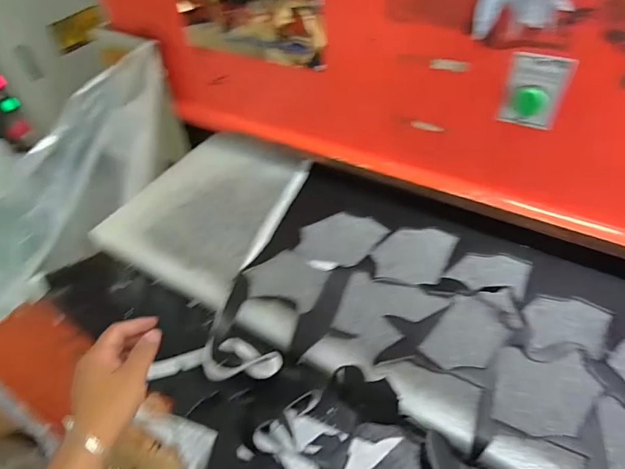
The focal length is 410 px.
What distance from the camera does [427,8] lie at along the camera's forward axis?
1.658ft

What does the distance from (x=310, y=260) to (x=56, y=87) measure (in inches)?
38.54

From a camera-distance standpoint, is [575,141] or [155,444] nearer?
[155,444]

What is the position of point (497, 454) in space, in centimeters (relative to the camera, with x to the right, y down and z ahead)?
(20.3, 24.2, 45.2)

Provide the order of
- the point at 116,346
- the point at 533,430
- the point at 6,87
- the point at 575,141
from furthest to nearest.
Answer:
the point at 6,87
the point at 575,141
the point at 533,430
the point at 116,346

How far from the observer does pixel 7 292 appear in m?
0.796

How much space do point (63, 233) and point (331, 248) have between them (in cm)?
55.8

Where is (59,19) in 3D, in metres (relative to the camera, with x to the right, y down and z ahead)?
(-0.666, -0.566, 1.080)

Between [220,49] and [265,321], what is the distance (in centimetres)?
48.4

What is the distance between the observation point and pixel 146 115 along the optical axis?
2.628ft

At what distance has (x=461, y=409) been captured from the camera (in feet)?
1.586

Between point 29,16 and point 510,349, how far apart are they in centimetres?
129.3

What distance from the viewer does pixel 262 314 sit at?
0.584 metres

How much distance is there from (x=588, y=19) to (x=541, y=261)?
34.1cm

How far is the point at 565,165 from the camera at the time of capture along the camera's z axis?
22.46 inches

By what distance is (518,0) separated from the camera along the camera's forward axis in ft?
1.436

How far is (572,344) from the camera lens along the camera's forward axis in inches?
20.57

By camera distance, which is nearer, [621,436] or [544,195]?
[621,436]

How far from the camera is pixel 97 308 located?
631 millimetres

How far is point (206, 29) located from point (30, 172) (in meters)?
0.421

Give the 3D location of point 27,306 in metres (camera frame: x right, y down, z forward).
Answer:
(-0.455, 0.114, 0.655)

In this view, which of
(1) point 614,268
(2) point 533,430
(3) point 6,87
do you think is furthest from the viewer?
(3) point 6,87

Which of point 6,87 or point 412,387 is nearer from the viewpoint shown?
point 412,387
